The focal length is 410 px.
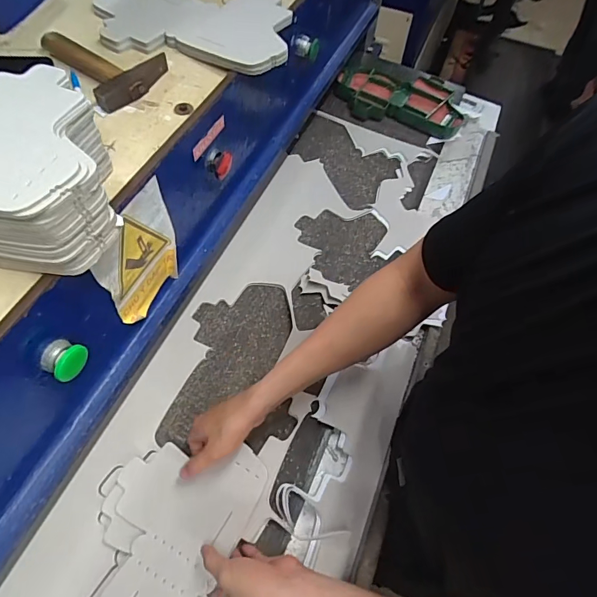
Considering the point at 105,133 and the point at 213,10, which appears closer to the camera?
the point at 105,133

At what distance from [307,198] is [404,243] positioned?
0.215m

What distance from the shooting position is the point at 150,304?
0.568 m

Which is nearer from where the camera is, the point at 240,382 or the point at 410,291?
the point at 410,291

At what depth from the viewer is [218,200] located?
655mm

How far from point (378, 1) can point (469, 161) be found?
49.8 cm

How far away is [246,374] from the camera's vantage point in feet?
2.174

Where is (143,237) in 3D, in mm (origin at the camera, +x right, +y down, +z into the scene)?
(-185, -73, 493)

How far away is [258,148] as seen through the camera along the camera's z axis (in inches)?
29.35

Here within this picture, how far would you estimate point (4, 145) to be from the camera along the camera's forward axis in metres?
0.347

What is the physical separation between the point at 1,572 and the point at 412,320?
534 mm

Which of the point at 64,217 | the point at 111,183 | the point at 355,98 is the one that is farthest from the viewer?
the point at 355,98

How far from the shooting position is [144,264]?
51.8 centimetres

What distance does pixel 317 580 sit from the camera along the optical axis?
42.1 centimetres

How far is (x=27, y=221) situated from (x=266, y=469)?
0.410 metres

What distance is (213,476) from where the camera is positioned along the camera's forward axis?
555 mm

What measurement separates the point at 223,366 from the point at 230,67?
433 millimetres

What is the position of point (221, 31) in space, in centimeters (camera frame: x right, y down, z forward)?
(-12.5, -43.3, 66.9)

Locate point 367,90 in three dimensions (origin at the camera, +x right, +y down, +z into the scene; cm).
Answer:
(16.7, -49.9, 99.1)

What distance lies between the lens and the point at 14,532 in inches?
17.79

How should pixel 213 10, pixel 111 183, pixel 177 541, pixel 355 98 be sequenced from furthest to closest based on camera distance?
pixel 355 98 → pixel 213 10 → pixel 177 541 → pixel 111 183

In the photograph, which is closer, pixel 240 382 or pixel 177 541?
pixel 177 541

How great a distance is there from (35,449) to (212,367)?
0.845ft
